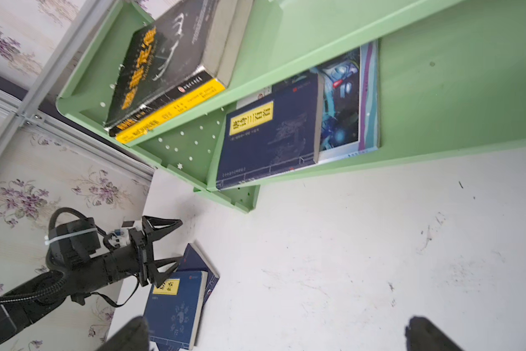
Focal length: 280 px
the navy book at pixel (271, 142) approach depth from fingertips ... 12 in
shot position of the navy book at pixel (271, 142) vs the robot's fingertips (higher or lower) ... higher
